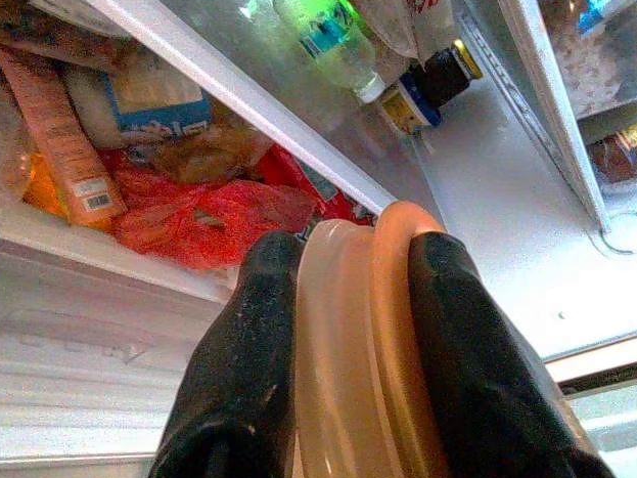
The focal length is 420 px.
Behind pixel (33,233), at a greater camera distance, sits pixel (139,132), by 2.2in.
Pixel (25,200) sits 14.4in from the camera.
The range from the camera to pixel (548,69) is 11.0in.
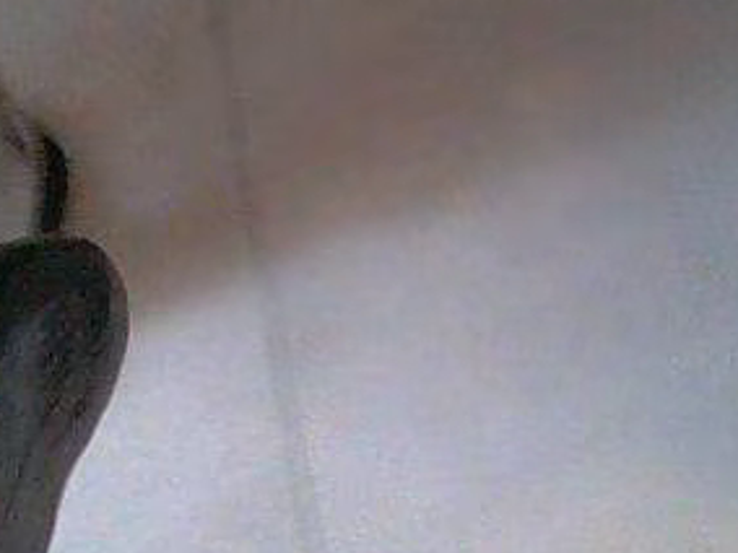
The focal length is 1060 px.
Pixel (313,71) sits 24.3in from the camera.
The range from the camera to pixel (378,297) is 25.8in.
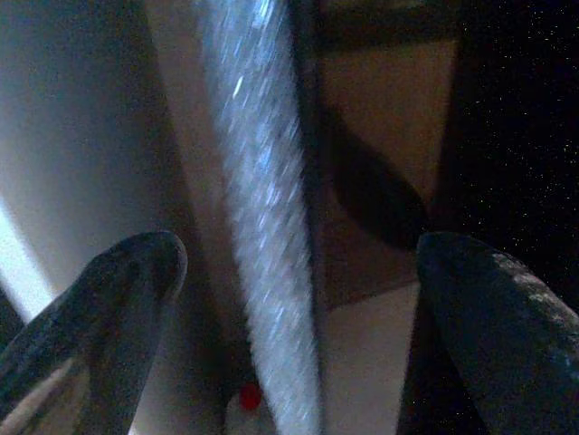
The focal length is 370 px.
Pixel (83,302) sits 2.5in from the camera.
The range from the camera to pixel (564,379) is 2.2in.
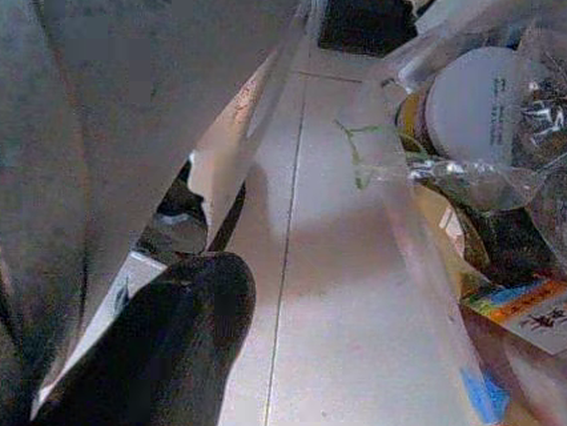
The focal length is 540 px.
Pixel (31,369) sits 2.6in from the camera.
The range from the camera to pixel (76,316) is 2.9in.
